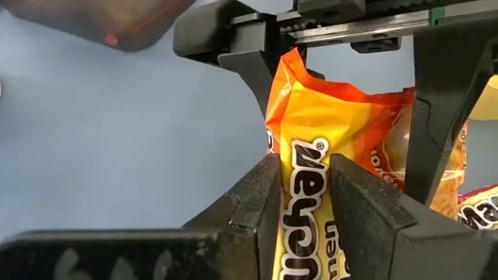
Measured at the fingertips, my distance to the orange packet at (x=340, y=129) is 18 mm.
